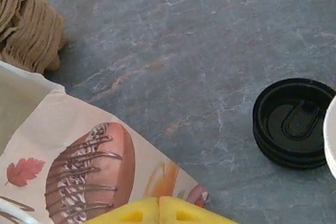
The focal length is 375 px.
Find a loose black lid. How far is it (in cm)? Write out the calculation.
Location: (293, 121)
Edges: (284, 167), (297, 77)
Span in pixels = √((297 - 284)² + (167 - 77)²) = 91 px
Physical span ≈ 9.2 cm
Depth = focal length · physical span / span in pixels = 375 · 9.2 / 91 = 37.9 cm
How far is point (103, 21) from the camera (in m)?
0.593
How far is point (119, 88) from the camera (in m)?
0.518
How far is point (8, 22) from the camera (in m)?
0.458
